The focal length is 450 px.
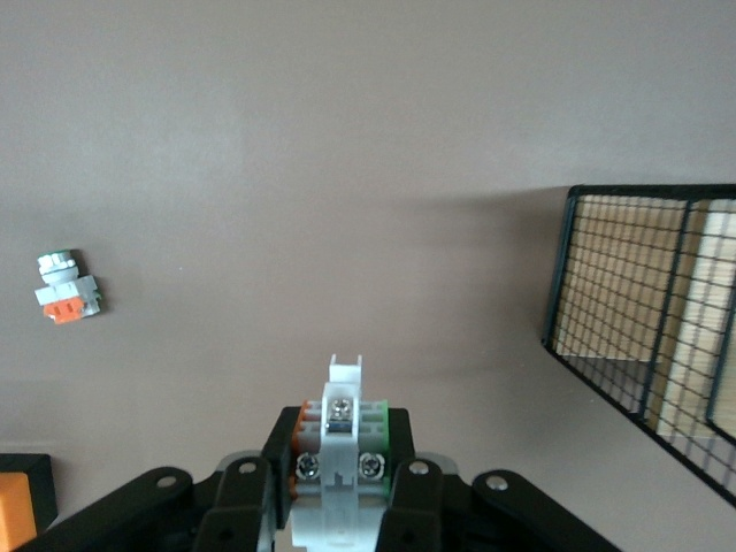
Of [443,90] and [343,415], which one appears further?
[443,90]

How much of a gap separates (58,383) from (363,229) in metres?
0.340

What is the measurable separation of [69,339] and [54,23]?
0.919ft

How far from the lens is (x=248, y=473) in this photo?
11.5 centimetres

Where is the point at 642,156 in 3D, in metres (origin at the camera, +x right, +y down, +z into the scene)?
(0.246, -0.113, 0.402)

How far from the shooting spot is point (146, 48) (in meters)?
0.376

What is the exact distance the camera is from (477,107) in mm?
391

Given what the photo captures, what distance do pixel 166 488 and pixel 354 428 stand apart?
0.051 m

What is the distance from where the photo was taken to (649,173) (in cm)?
40.5

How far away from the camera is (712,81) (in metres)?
0.390

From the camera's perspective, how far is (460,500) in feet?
0.364

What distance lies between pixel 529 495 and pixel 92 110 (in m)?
0.444

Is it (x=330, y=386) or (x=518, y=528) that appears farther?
(x=330, y=386)

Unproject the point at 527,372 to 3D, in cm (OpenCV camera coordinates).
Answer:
(15.6, 9.1, 44.5)

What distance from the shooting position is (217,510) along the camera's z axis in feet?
0.306

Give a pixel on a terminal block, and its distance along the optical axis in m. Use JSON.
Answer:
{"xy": [342, 442], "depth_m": 0.127}

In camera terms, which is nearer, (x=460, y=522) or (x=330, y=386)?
(x=460, y=522)

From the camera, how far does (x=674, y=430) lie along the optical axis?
275mm
